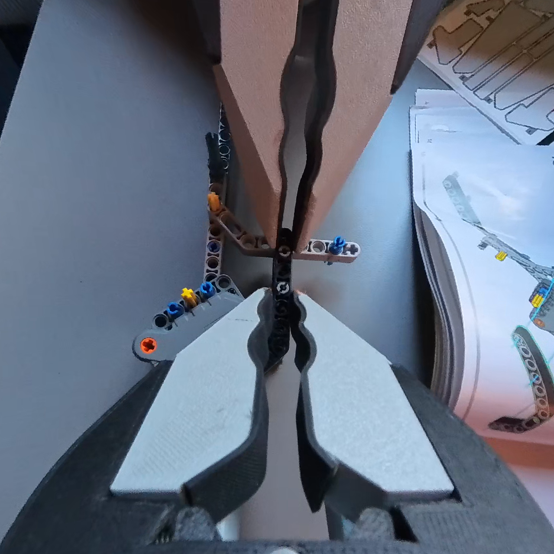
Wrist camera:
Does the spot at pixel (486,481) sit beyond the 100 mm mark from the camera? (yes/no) No.
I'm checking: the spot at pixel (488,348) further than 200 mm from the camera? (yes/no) No.
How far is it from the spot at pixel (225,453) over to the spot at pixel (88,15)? 295 mm.
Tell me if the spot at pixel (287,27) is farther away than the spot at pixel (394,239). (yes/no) No.
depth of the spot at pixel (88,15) 256 mm.
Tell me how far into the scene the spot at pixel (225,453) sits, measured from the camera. 65 mm.
